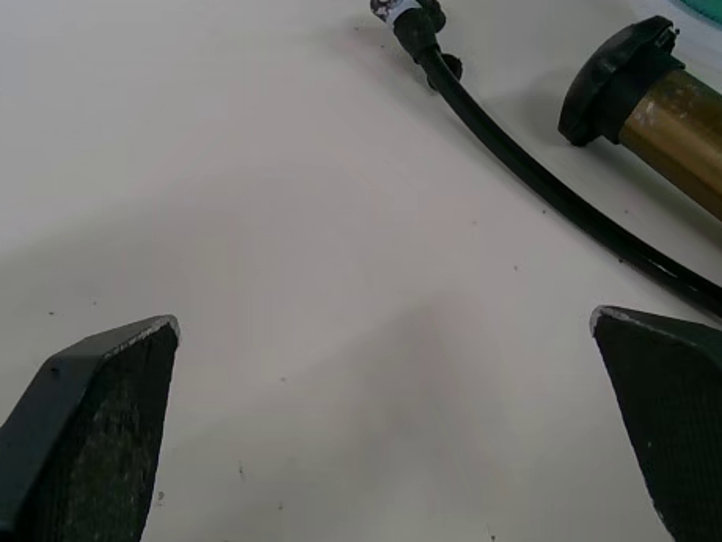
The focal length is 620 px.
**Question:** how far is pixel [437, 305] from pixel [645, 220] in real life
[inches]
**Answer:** It's about 3.1 inches.

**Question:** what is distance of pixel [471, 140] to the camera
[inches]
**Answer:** Estimated at 8.0 inches.

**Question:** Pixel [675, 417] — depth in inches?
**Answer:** Roughly 3.2 inches.

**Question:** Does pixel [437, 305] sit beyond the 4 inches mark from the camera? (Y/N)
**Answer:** Y

